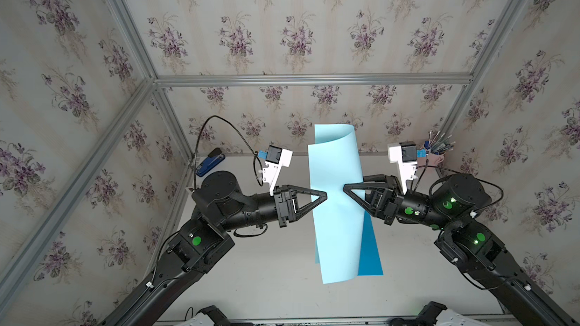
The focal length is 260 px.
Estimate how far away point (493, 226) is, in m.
0.920
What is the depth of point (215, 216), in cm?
41.2
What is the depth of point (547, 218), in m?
0.719
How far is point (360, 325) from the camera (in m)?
0.781
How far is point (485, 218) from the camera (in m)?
0.945
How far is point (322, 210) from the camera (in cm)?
50.2
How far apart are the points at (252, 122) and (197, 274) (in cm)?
82.4
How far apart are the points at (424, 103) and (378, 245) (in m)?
0.628
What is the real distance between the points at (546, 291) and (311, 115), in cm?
96.7
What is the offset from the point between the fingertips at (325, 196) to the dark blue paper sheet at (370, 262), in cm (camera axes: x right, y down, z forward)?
18.7, 25.9, 39.1
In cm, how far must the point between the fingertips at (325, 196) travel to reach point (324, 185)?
2.0
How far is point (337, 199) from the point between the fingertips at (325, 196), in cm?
2.5
